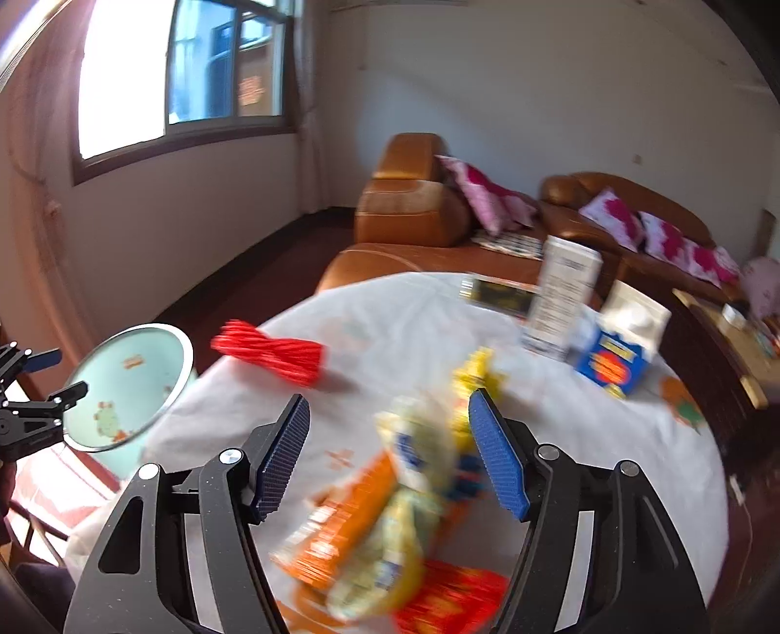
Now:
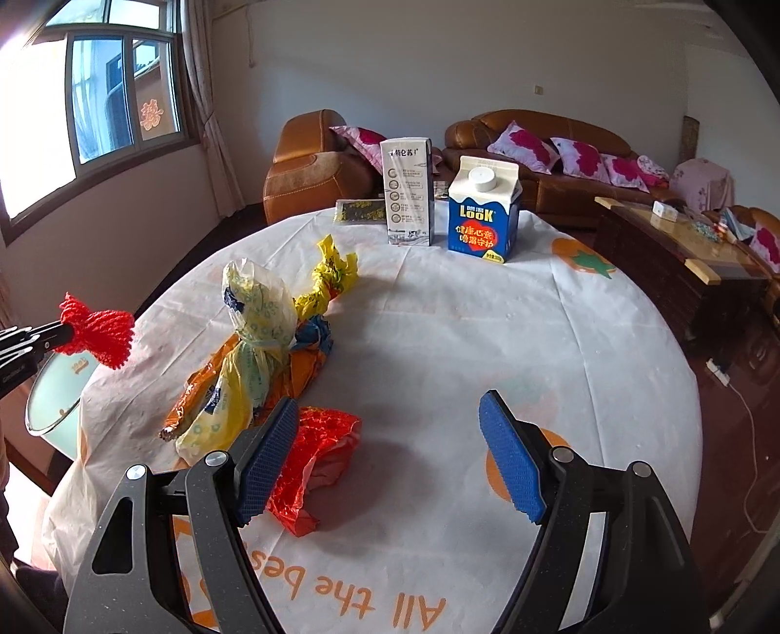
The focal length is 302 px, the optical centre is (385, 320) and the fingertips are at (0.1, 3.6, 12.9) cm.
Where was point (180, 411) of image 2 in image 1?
[323, 558]
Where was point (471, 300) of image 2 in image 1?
[597, 449]
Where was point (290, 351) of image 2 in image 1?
[451, 504]
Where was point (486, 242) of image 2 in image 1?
[615, 376]
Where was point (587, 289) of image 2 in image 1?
[680, 444]
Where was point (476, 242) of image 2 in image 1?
[604, 373]
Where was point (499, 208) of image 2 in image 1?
[640, 352]
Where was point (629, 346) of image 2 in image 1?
[696, 511]
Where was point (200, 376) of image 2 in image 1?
[335, 506]
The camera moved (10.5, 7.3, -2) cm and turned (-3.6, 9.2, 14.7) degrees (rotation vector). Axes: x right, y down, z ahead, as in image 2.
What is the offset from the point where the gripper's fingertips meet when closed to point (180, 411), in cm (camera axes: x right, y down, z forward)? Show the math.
In image 1: (323, 558)
Lens distortion: too large to triangulate
Estimated depth ≈ 14.1 cm
Right of the camera ≈ -12.0 cm
Down from the camera ≈ 5.4 cm
Offset = (right, down, depth) - fingertips = (-12.0, 5.4, 14.1) - (0.1, 3.6, 12.9) = (-12.1, 1.8, 1.2) cm
Between the fingers? no
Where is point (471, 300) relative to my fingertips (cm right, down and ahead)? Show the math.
In image 1: (597, 449)
Lens distortion: too large to triangulate
Estimated depth ≈ 26.8 cm
Right of the camera ≈ 7.9 cm
Down from the camera ≈ -1.8 cm
Offset = (right, down, depth) - fingertips = (7.9, -1.8, 26.8) - (0.1, 3.6, 12.9) = (7.8, -5.4, 13.9) cm
Between the fingers? no
